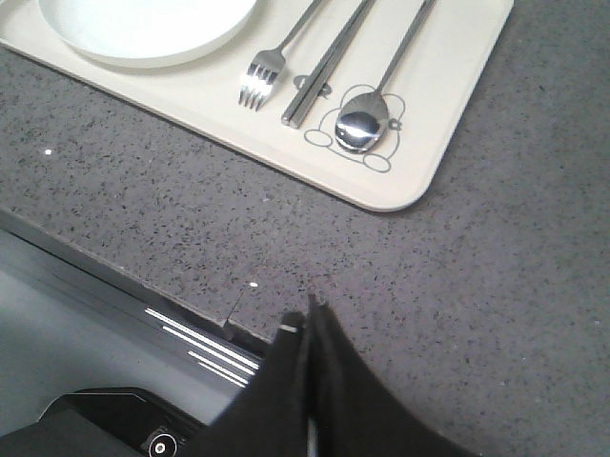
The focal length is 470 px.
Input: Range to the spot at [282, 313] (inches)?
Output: Depth: 11.2 inches.
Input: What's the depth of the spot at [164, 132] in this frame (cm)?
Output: Looks like 34.3 centimetres.
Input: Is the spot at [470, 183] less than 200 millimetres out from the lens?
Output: no
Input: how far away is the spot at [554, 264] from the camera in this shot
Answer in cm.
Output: The camera is 30.2 centimetres from the spot at [554, 264].
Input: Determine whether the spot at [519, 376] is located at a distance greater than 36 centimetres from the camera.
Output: no
